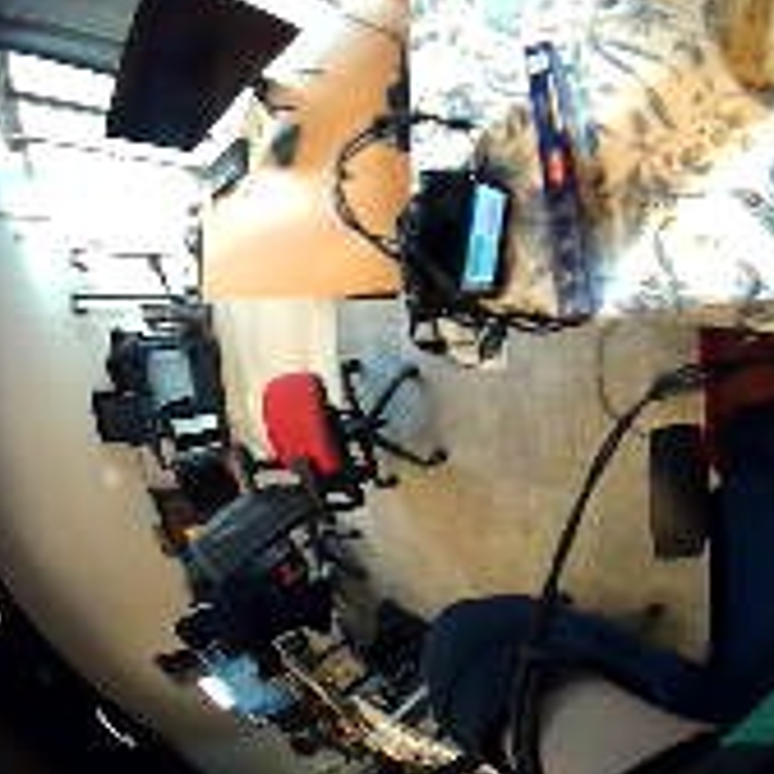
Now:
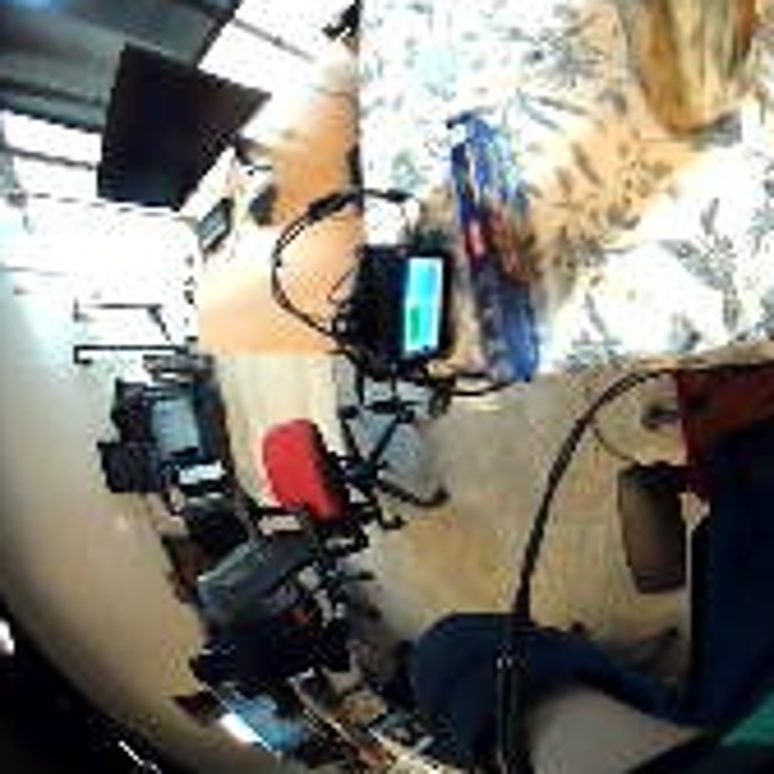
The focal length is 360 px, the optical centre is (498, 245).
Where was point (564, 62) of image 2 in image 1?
[639, 10]
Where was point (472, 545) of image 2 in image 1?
[467, 507]
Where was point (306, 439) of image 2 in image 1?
[309, 392]
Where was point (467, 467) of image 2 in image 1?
[468, 428]
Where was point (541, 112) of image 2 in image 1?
[615, 55]
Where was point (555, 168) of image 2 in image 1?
[627, 109]
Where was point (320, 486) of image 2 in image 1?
[321, 440]
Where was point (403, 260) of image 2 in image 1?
[472, 186]
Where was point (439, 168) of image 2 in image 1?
[502, 103]
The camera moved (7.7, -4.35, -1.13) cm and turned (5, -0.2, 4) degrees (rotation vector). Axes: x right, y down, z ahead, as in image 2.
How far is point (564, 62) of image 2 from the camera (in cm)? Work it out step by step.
In image 1: (639, 10)
Lens distortion: too large to triangulate
Depth by eye ≈ 42.1 cm
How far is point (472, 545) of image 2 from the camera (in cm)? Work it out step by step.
In image 1: (467, 507)
Lens distortion: too large to triangulate
Depth by eye ≈ 140.1 cm
